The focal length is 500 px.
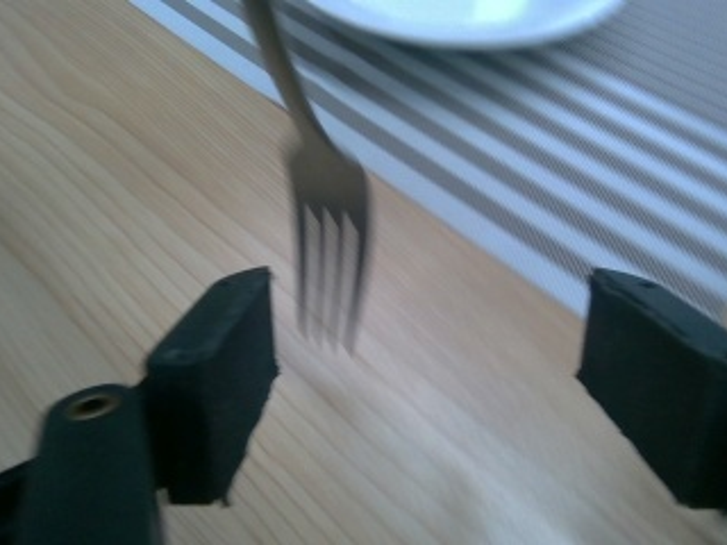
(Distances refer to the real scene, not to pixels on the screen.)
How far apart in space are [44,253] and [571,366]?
0.22 m

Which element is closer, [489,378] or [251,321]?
[251,321]

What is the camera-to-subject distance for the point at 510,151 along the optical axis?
24.4 cm

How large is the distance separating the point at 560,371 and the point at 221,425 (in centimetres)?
14.5

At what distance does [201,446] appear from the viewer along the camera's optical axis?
0.07 metres

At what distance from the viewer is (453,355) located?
0.19 meters

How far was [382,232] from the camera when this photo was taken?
0.714 ft

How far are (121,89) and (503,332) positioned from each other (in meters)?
0.24

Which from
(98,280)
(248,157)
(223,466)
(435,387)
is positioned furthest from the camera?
(248,157)

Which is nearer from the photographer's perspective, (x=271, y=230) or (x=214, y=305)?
(x=214, y=305)

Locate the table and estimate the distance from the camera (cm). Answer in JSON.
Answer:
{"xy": [53, 205], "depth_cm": 23.0}

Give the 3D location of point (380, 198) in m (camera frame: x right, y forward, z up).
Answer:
(0.008, 0.228, 0.034)

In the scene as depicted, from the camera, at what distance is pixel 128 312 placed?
0.653ft

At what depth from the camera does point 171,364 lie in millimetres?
67

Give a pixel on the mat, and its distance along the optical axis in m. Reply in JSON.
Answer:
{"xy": [630, 146], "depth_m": 0.244}

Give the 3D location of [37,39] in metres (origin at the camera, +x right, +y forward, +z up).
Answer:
(-0.193, 0.300, 0.139)

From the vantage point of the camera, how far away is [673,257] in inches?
8.17

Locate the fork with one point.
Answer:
(330,239)

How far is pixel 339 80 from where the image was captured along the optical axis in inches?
10.81

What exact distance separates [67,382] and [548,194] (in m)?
0.21
